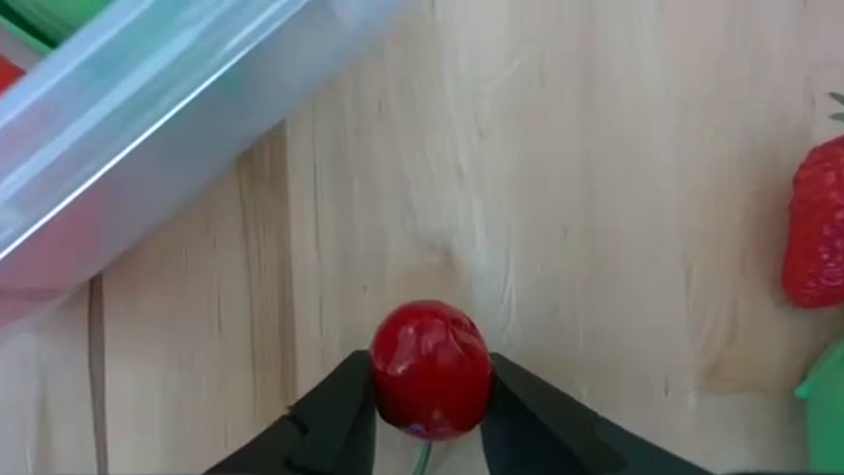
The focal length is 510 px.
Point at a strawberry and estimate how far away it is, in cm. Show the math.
Position in the image: (830, 240)
Opposite edges: (827, 142), (827, 304)
Apparent size = 304 - 142 = 162 px
True size ≈ 3.3 cm
Distance from the camera = focal length · true size / apparent size = 510 · 3.3 / 162 = 10.4 cm
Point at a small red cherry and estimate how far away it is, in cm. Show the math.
Position in the image: (432, 366)
Opposite edges: (422, 301), (442, 440)
Apparent size = √((442 - 422)² + (440 - 301)²) = 140 px
True size ≈ 2.5 cm
Distance from the camera = focal length · true size / apparent size = 510 · 2.5 / 140 = 9.1 cm
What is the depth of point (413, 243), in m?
0.11
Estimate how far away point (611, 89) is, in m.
0.11
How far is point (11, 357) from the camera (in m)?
0.11
